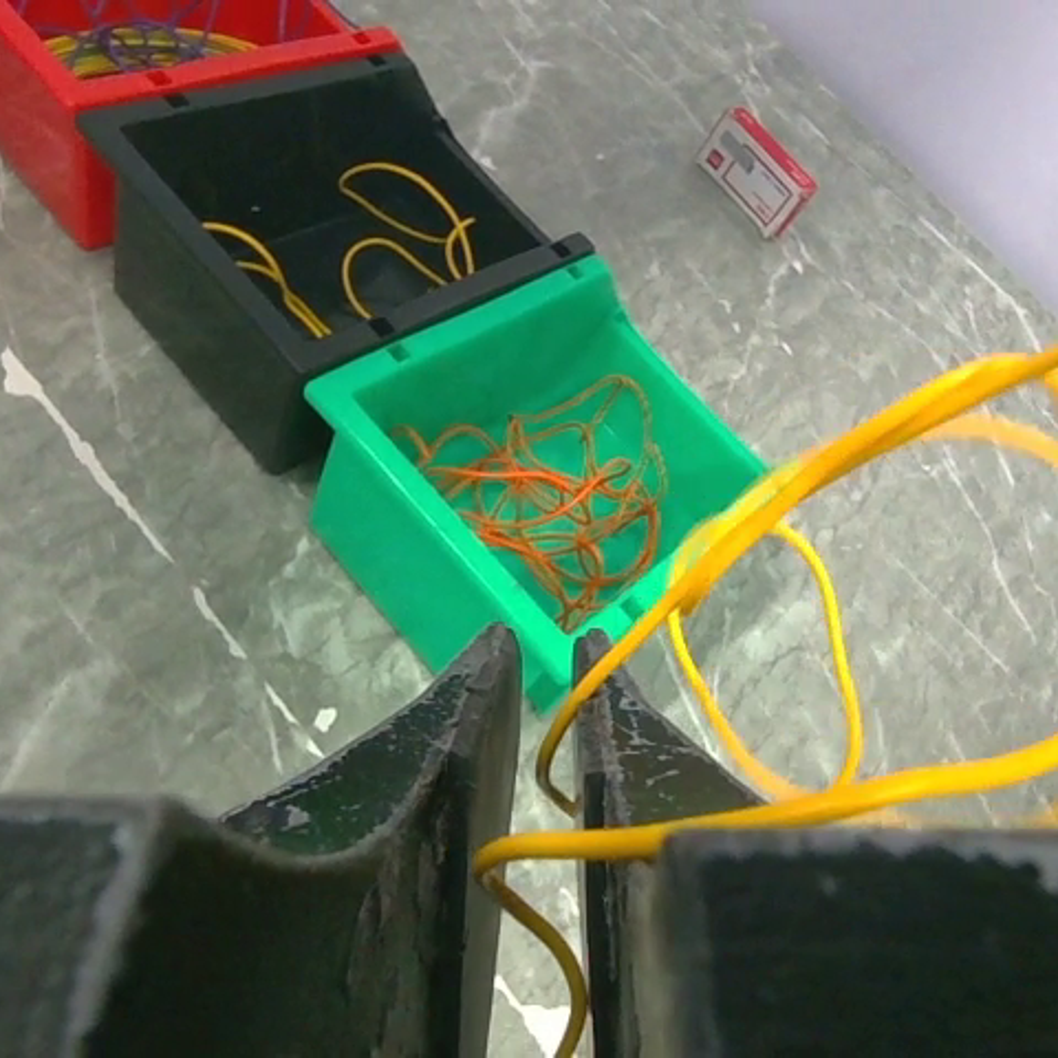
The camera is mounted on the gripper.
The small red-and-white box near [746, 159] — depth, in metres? 0.558 m
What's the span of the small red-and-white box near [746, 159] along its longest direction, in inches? 2.9 in
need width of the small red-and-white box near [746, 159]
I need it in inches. 1.6 in
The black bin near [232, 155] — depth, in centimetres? 35.3 cm
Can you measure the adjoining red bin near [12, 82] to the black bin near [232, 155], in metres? 0.076 m
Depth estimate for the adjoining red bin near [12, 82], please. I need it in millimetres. 332 mm
